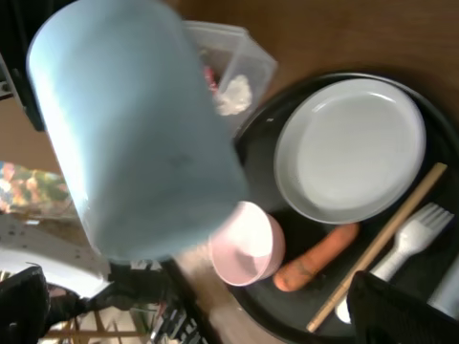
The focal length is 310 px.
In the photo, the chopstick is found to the right of the gripper.
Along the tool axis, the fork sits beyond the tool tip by 188mm.
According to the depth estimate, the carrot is 383mm from the camera.
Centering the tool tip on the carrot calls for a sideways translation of 127mm right.
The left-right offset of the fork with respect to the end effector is 230mm right.
